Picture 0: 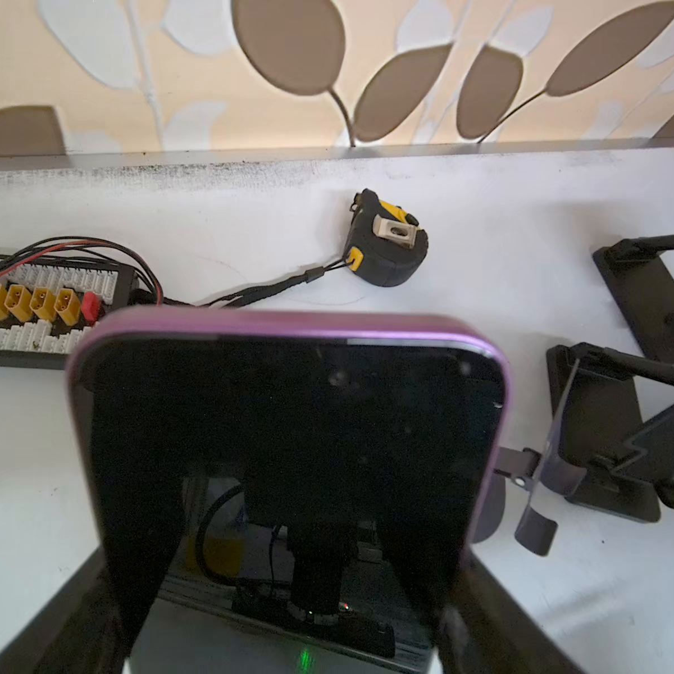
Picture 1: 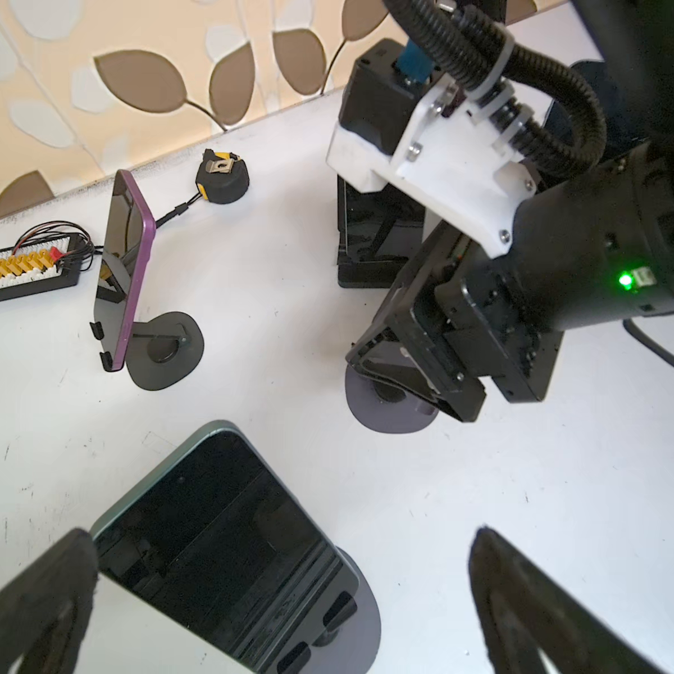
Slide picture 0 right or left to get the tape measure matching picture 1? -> left
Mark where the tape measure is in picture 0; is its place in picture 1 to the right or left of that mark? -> left
